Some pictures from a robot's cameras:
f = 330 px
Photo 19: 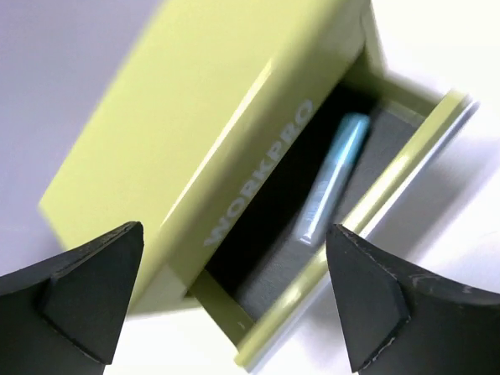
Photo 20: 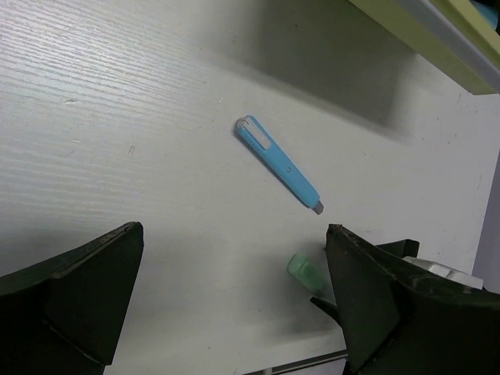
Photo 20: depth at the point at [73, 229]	0.220 meters
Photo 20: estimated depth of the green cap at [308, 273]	0.349 meters
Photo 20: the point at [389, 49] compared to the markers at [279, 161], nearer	the markers at [279, 161]
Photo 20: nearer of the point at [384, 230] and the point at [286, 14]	the point at [286, 14]
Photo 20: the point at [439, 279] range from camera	0.086 meters
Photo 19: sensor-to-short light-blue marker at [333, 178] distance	0.281 meters
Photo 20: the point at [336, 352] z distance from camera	0.410 meters
